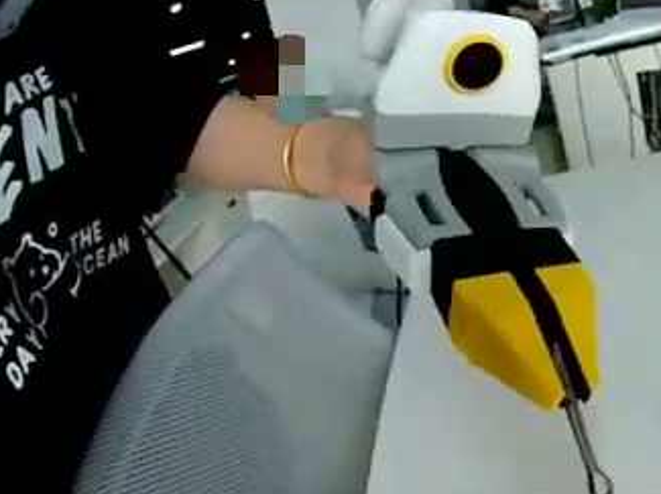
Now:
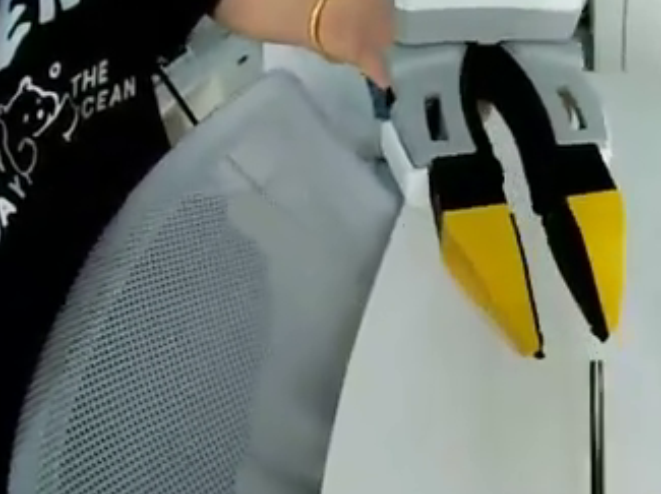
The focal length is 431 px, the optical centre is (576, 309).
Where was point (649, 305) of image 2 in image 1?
[642, 393]
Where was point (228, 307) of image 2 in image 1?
[244, 447]
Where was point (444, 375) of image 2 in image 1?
[455, 491]
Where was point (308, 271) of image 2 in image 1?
[316, 407]
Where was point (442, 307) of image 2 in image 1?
[445, 428]
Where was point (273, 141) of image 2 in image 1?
[264, 287]
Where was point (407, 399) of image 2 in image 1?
out of view
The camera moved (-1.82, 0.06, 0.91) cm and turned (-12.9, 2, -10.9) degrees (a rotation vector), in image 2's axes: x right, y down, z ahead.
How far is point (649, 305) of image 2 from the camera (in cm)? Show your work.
Same point in image 1: (642, 393)
Lens distortion: small
Corrected for the turn = (642, 393) rotated by (12.9, -2, 10.9) degrees = (618, 305)
Shift in x = 618 − 649 = -31 px
Pixels from centre = 618 − 576 = 42 px
Depth = (focal length × move right − pixels from centre × move ahead) / shift = (431 × (-1.82) − 42 × 0.91) / (-31) = (-784.42 − 38.22) / (-31) = -822.64 / (-31) = 26.5 cm
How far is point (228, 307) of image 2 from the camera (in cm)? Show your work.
Same point in image 1: (244, 447)
Lens distortion: too large to triangulate
Depth by eye ≈ 21.3 cm
